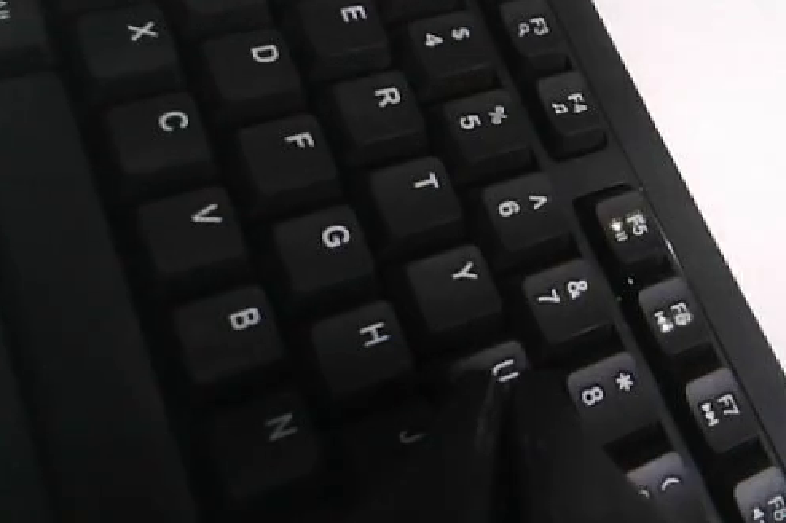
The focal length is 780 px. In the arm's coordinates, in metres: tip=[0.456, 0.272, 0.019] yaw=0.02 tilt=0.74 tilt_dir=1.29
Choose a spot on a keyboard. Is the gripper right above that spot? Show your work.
Keyboard: pixel (327, 157)
Spot straight below the gripper: (482, 474)
Gap right in the image: about -0.030 m
Gap up in the image: about 0.056 m
Image right, in the arm's axes = (cos(yaw), sin(yaw)) = (cos(0.02), sin(0.02)) = (1.000, 0.020)
Image up, in the arm's axes = (-sin(yaw), cos(yaw)) = (-0.020, 1.000)
Move = gap right * image right + gap up * image up = -0.030 * (1.000, 0.020) + 0.056 * (-0.020, 1.000) = (-0.031, 0.055) m
Goal = tip + move = (0.456, 0.272) + (-0.031, 0.055) = (0.425, 0.327) m
Distance to move = sqrt((-0.031)^2 + 0.055^2) = 0.063 m
Lined up (within 0.02 m)? 0.063 >= 0.02, so no
